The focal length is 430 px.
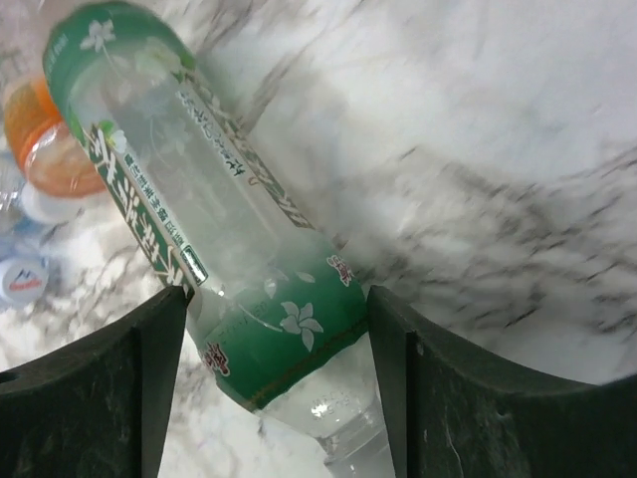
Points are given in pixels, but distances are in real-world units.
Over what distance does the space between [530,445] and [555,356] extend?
0.10 m

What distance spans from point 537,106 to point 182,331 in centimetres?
13.8

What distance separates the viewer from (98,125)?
15.7 cm

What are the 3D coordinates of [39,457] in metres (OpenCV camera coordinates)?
(-0.041, 0.032, 0.060)

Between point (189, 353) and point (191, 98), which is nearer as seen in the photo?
point (191, 98)

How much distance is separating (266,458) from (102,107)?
0.583 ft

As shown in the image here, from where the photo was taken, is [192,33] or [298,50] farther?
[192,33]

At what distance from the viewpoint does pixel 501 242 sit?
152 millimetres

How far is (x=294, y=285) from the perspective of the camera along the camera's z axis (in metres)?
0.13

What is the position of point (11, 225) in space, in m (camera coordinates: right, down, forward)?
(-0.220, -0.010, 0.295)

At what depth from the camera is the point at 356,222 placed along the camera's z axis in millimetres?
182

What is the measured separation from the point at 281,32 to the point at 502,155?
0.12 meters

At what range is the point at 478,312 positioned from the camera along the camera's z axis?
0.515 feet

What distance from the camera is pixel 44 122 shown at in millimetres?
204

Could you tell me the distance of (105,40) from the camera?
0.538 ft

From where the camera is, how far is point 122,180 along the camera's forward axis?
153 millimetres

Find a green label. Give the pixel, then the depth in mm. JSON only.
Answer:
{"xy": [283, 321], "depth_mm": 132}
